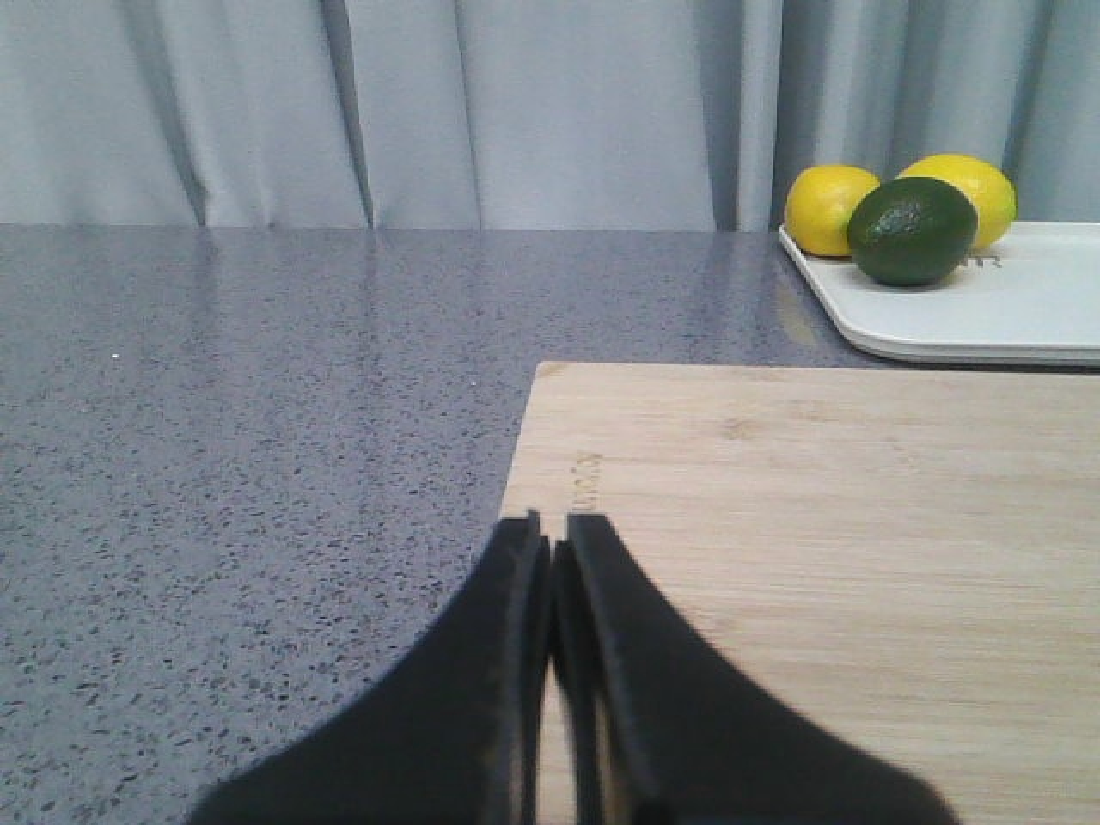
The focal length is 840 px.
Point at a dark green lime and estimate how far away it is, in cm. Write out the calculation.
Pixel: (911, 231)
Endpoints: (912, 177), (912, 286)
Span in the image = 286 - 177 = 109 px
Physical span: about 6.5 cm
Depth = focal length * physical span / span in the image = 840 * 6.5 / 109 = 50.1 cm
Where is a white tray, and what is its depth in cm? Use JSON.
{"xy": [1018, 301], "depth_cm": 49.7}
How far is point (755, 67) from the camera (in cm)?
64.4
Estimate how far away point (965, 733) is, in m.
0.184
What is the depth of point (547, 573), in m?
0.113
